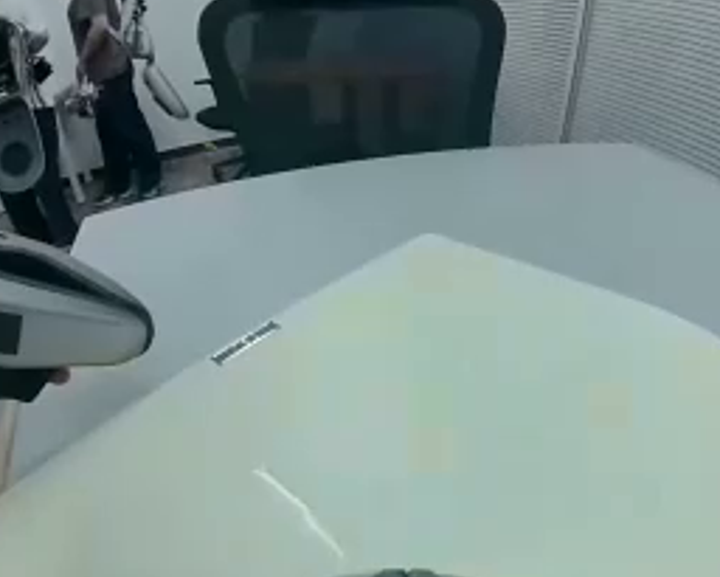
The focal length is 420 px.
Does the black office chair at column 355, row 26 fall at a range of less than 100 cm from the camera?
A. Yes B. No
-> A
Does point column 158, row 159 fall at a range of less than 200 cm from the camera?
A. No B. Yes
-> A
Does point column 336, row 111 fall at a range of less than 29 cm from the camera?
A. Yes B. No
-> B
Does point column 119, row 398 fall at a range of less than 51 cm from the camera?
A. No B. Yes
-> B
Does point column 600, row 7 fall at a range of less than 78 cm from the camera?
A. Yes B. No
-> B
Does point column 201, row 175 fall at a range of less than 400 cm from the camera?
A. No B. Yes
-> B
